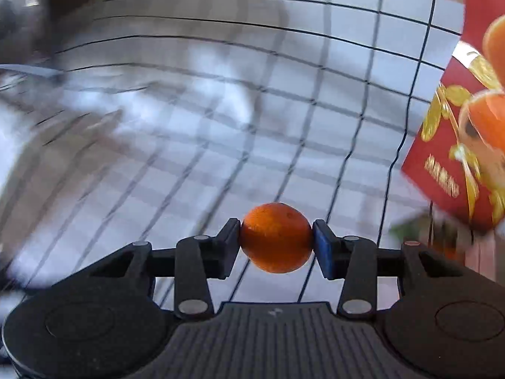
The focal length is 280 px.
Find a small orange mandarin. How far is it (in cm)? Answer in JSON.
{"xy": [277, 237], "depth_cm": 11.9}
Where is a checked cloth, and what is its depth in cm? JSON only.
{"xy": [234, 102], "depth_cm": 25.5}
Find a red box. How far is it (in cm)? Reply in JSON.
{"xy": [502, 116], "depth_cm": 13.6}
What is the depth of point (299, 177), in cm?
26.4
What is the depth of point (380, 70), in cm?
24.9
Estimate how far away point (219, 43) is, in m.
0.261
